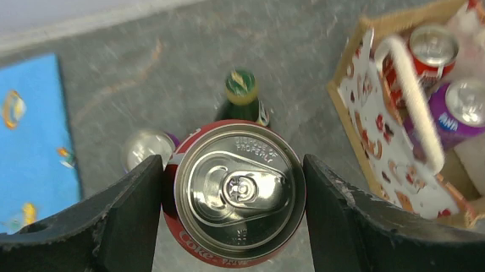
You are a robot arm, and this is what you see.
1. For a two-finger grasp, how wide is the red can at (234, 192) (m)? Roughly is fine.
Just about 0.06 m.
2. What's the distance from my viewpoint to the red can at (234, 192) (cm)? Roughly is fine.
About 13 cm.
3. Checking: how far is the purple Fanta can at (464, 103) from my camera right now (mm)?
342 mm or so.
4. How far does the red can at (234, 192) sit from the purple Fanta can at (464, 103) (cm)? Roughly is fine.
It comes to 32 cm.
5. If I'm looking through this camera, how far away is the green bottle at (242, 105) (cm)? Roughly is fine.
Estimated at 29 cm.
